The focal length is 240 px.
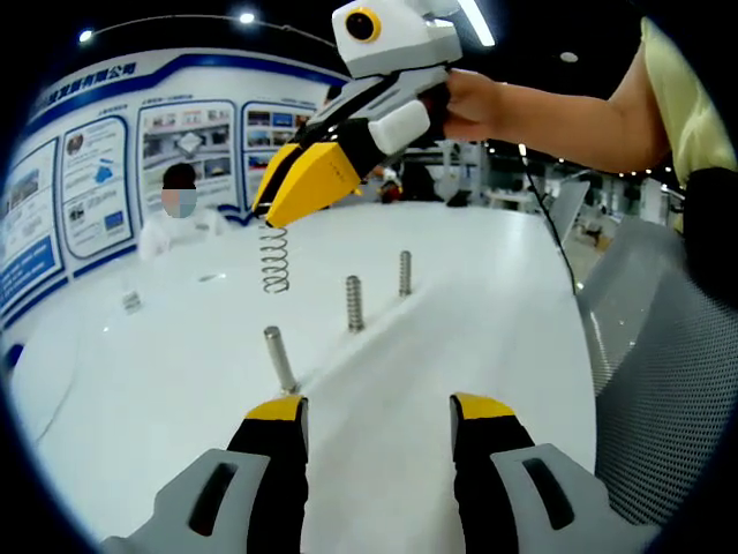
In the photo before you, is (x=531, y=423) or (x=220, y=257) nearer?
(x=531, y=423)

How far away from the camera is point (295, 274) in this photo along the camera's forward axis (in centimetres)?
41.0

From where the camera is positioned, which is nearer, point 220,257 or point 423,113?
point 423,113

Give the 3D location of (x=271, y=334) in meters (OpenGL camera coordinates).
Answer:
(-0.068, -0.034, -0.150)

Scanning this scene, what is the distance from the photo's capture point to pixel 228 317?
0.908 ft

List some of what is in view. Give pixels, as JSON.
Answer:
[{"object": "grey mesh chair", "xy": [657, 381]}]

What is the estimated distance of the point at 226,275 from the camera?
16.62 inches

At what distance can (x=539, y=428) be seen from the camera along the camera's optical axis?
123 mm

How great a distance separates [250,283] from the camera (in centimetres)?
38.0

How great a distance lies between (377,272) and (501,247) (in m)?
0.352

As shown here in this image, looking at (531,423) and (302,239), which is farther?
(302,239)

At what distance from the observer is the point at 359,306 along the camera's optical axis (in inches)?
9.54

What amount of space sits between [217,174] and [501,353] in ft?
7.754

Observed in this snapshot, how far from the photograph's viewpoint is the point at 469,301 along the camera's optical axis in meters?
0.302

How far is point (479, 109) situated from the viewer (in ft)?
0.439

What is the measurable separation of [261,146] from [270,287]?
2.288 meters

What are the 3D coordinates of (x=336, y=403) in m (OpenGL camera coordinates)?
(-0.028, -0.090, -0.166)

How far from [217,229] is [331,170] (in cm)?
136.2
